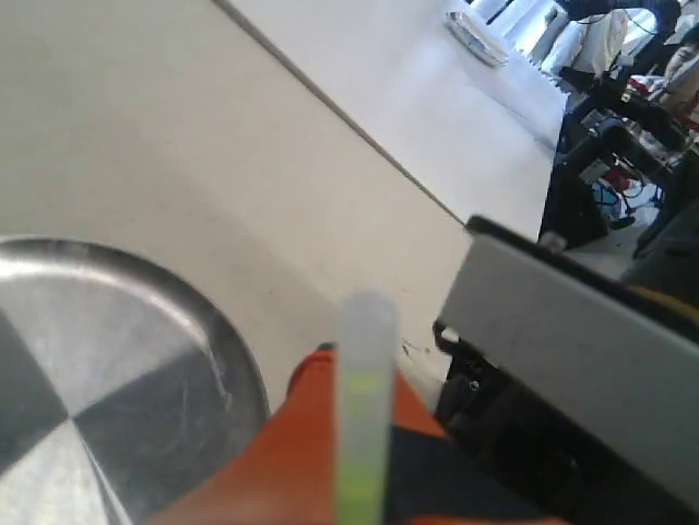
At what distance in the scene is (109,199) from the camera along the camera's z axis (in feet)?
1.526

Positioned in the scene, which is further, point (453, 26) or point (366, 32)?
point (453, 26)

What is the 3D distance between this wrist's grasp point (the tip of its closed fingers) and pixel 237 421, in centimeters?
29.8

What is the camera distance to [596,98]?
1.608 meters

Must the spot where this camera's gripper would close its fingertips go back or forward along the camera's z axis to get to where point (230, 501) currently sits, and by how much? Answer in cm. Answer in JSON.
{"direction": "back", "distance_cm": 5.8}

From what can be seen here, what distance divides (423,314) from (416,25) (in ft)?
3.411

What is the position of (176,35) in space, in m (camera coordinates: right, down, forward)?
(-0.222, -0.261, 0.701)

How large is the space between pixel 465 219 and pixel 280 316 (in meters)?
0.433

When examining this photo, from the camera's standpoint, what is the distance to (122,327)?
1.280ft

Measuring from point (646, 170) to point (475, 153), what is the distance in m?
0.503

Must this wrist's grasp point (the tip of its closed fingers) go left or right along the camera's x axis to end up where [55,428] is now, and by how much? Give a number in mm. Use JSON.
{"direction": "left", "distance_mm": 179}

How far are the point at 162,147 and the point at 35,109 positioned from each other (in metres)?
0.112

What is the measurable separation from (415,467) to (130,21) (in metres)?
0.713

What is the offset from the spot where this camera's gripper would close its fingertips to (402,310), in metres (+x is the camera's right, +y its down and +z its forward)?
(0.059, 0.048, 0.476)

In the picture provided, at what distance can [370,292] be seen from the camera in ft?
1.916

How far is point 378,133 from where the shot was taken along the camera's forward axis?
850 mm

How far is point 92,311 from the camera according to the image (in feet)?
1.260

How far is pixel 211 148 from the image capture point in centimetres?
59.1

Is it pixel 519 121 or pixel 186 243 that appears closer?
pixel 186 243

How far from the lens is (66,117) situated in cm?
49.8

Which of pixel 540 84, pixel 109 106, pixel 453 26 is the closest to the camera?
pixel 109 106

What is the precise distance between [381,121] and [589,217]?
31.64 inches

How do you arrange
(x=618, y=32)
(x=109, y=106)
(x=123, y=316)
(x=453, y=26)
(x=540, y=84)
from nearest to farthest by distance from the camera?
(x=123, y=316)
(x=109, y=106)
(x=453, y=26)
(x=540, y=84)
(x=618, y=32)

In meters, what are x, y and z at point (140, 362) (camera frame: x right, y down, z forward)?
(-0.147, 0.088, 0.383)

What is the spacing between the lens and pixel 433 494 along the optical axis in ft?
0.212

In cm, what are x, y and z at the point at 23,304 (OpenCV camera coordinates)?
(-21.5, 4.4, 36.0)

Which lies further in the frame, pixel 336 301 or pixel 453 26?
pixel 453 26
